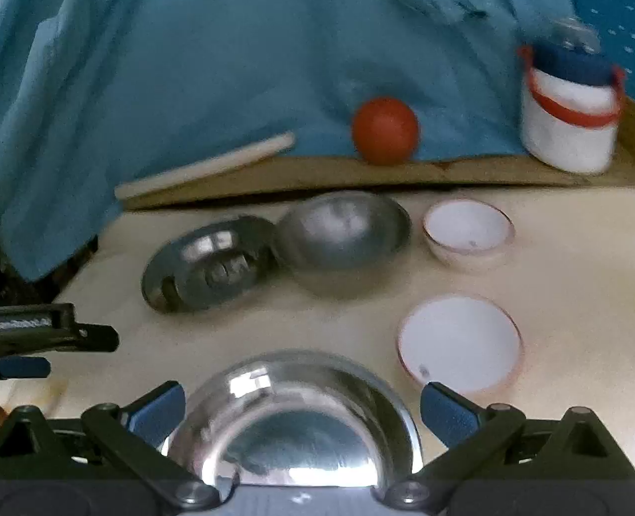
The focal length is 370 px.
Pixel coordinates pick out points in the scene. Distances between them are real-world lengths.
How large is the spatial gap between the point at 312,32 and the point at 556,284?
344 mm

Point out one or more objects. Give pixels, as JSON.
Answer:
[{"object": "shiny upturned steel bowl", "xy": [293, 422]}]

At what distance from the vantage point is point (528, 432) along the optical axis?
2.82 inches

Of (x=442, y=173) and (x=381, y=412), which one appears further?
(x=442, y=173)

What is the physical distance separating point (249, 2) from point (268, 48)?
0.059m

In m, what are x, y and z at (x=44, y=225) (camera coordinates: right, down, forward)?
(-0.310, -0.045, 0.333)

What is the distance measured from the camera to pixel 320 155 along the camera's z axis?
0.420 metres

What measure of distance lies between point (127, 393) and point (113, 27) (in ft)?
1.155

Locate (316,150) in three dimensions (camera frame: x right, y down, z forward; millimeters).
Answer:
(-1, -127, 421)

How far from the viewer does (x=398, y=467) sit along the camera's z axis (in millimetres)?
171

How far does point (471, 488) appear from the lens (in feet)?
0.161

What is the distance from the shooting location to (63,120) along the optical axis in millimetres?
290

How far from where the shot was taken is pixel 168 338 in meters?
0.303

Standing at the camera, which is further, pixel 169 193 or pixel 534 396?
pixel 169 193

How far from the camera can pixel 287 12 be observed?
0.328 m

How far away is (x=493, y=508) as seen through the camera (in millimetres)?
43

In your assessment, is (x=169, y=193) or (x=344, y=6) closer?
(x=344, y=6)

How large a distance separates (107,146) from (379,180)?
12.58 inches
